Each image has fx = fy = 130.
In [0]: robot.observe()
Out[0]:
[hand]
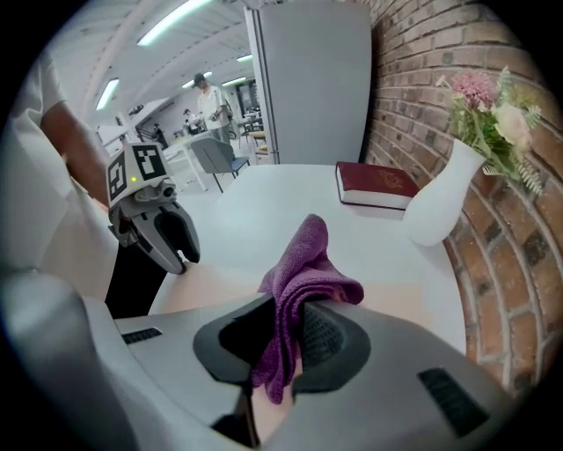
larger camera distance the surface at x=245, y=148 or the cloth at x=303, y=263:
surface at x=245, y=148
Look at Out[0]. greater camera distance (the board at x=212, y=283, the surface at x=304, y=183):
surface at x=304, y=183
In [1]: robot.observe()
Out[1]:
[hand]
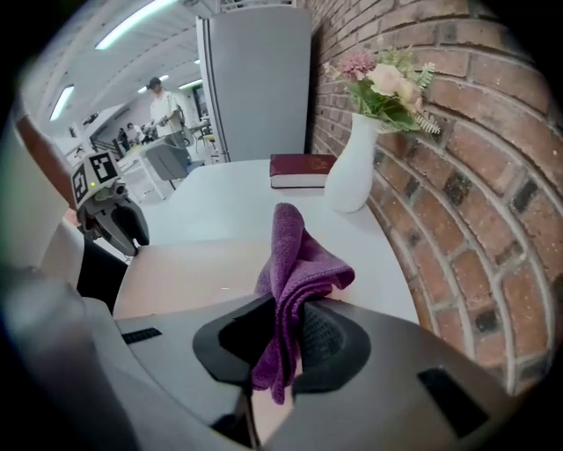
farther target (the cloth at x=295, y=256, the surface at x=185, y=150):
surface at x=185, y=150
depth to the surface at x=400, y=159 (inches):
8.0
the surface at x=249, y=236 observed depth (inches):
10.6
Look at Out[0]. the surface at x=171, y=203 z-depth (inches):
7.4
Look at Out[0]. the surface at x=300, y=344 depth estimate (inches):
3.6
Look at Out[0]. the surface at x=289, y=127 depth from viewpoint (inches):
25.5
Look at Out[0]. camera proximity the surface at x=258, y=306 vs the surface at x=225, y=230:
surface at x=258, y=306
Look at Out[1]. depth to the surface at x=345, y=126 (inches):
15.7
